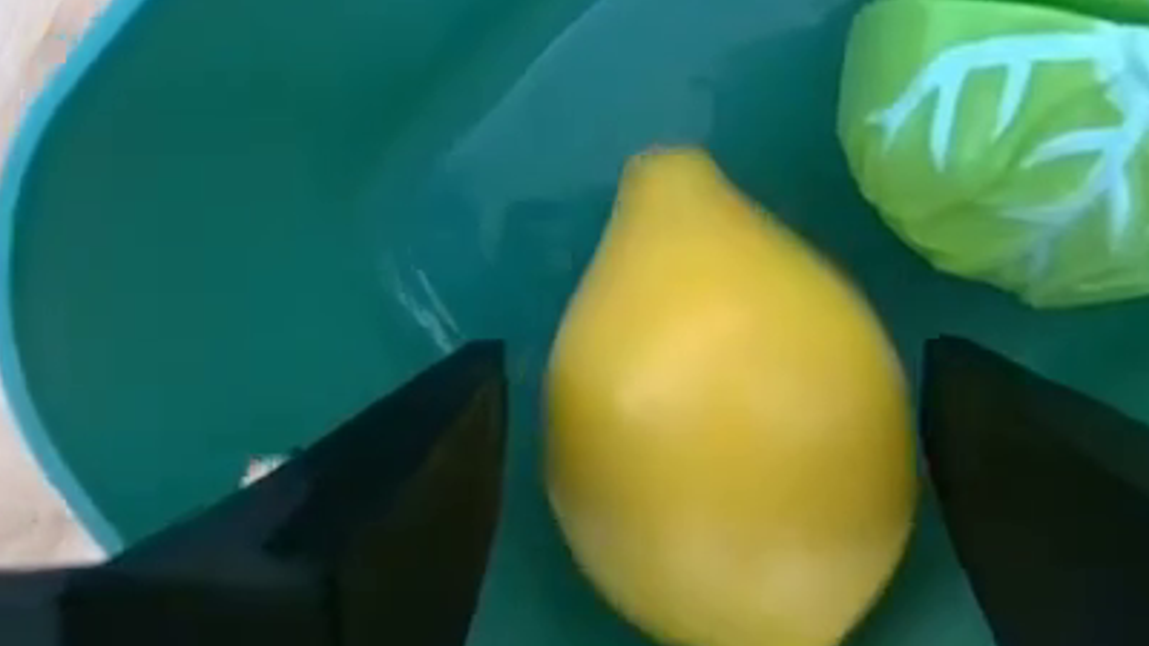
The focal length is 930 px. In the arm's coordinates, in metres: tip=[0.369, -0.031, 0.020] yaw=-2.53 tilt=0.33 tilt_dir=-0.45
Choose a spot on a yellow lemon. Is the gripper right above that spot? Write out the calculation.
Yellow lemon: pixel (719, 426)
Going straight down, the gripper lands at: (713, 374)
Error right in the picture: about 0.002 m
Error up in the picture: about 0.000 m
Picture right, in the arm's axes = (cos(yaw), sin(yaw)) = (cos(-2.53), sin(-2.53)) = (-0.819, -0.574)
Picture up, in the arm's axes = (-sin(yaw), cos(yaw)) = (0.574, -0.819)
Move = error right * picture right + error up * picture up = 0.002 * (-0.819, -0.574) + 0.000 * (0.574, -0.819) = (-0.002, -0.001) m
New position = tip + move = (0.369, -0.031) + (-0.002, -0.001) = (0.367, -0.032) m
Length of the move = sqrt((-0.002)^2 + (-0.001)^2) = 0.002 m
Lined up (within 0.02 m)? 0.002 < 0.02, so yes
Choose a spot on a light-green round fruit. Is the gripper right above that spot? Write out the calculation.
Light-green round fruit: pixel (1107, 41)
Going straight down, the gripper lands at: (713, 374)
Error right in the picture: about 0.036 m
Error up in the picture: about 0.036 m
Picture right, in the arm's axes = (cos(yaw), sin(yaw)) = (cos(-2.53), sin(-2.53)) = (-0.819, -0.574)
Picture up, in the arm's axes = (-sin(yaw), cos(yaw)) = (0.574, -0.819)
Move = error right * picture right + error up * picture up = 0.036 * (-0.819, -0.574) + 0.036 * (0.574, -0.819) = (-0.009, -0.050) m
New position = tip + move = (0.369, -0.031) + (-0.009, -0.050) = (0.360, -0.081) m
Length of the move = sqrt((-0.009)^2 + (-0.050)^2) = 0.051 m
Lined up (within 0.02 m)? 0.051 >= 0.02, so no
